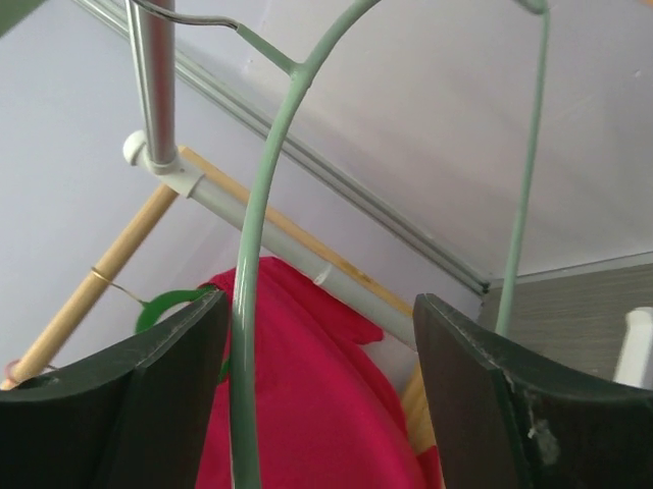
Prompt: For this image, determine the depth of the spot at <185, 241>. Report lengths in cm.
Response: 72.2 cm

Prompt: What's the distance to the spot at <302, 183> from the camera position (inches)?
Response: 32.4 in

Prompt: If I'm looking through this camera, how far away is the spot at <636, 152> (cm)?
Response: 48.1 cm

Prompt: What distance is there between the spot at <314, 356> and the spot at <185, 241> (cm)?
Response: 28.5 cm

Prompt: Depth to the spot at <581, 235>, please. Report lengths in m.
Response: 0.631 m

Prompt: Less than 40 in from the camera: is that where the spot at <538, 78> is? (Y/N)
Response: Y

